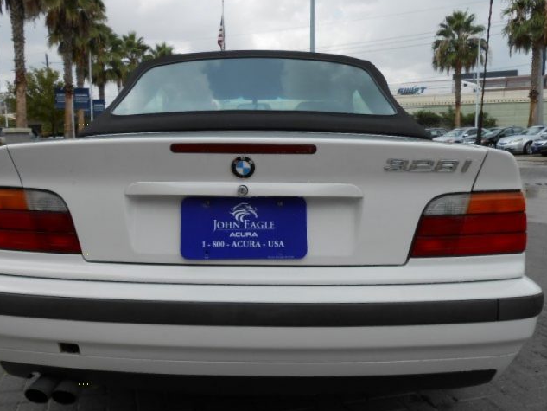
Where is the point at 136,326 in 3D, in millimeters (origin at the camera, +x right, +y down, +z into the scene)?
(-458, 406, 1821)

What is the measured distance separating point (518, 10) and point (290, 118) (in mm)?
36448

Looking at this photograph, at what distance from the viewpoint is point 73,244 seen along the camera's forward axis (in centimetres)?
194

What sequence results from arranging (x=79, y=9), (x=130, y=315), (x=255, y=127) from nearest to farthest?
1. (x=130, y=315)
2. (x=255, y=127)
3. (x=79, y=9)

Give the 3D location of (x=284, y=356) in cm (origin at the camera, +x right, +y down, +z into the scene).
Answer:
(4, 51, 186)

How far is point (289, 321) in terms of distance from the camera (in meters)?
1.82

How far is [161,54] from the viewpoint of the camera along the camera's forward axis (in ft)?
158

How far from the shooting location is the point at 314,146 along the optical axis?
6.19ft

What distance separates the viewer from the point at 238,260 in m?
1.93

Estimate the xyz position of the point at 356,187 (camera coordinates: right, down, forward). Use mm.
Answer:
(289, -63, 1932)

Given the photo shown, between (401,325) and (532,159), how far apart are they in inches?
1031

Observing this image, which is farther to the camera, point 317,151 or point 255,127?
point 255,127

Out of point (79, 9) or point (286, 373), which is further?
point (79, 9)

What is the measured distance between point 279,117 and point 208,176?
2.74 ft

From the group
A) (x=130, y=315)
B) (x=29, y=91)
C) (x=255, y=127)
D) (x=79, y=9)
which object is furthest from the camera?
(x=29, y=91)

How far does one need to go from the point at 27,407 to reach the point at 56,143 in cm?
139

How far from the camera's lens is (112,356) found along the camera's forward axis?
6.15ft

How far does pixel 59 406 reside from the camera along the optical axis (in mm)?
2585

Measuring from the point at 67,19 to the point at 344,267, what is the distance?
2880cm

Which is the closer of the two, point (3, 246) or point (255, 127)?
point (3, 246)

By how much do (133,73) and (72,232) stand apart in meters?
1.68

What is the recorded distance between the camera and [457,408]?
262cm

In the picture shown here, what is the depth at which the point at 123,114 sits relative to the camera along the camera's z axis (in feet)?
9.46
